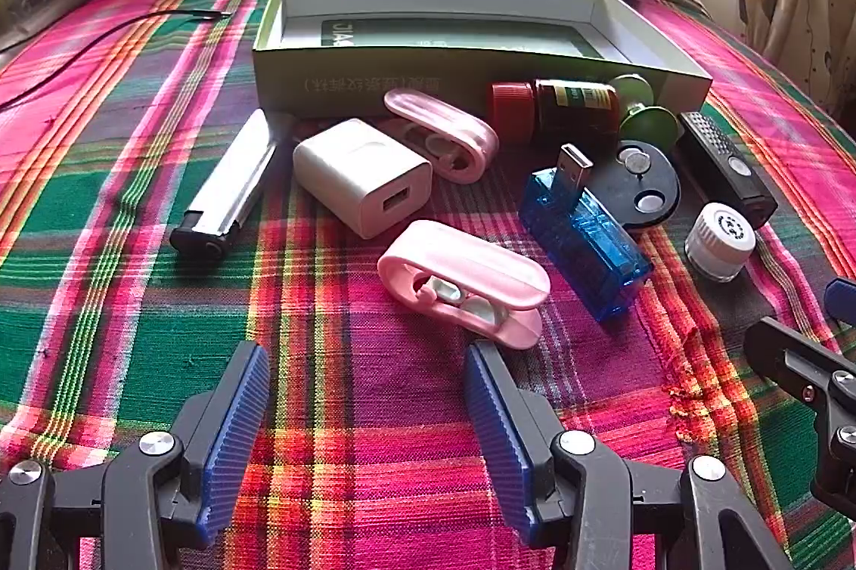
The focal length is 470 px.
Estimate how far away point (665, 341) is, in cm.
12.6
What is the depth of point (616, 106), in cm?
17.0
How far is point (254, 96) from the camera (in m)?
0.225
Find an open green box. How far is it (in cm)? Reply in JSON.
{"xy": [464, 75], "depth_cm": 19.2}
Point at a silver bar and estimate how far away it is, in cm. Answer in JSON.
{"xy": [230, 193], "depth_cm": 16.2}
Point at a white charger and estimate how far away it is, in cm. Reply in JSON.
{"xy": [362, 178], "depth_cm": 14.9}
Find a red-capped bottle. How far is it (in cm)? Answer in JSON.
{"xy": [562, 106], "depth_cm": 17.2}
